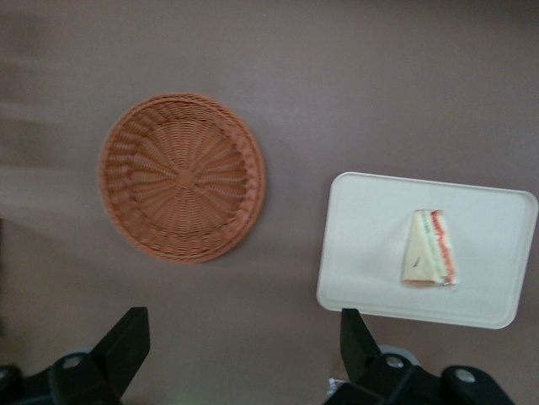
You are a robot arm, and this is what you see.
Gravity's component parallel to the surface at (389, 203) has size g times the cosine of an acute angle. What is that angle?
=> 90°
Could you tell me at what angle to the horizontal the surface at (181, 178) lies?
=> 2°
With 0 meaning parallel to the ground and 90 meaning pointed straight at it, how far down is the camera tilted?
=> 83°
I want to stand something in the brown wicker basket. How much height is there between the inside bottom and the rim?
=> 4.2 centimetres
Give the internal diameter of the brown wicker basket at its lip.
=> 27.9 centimetres
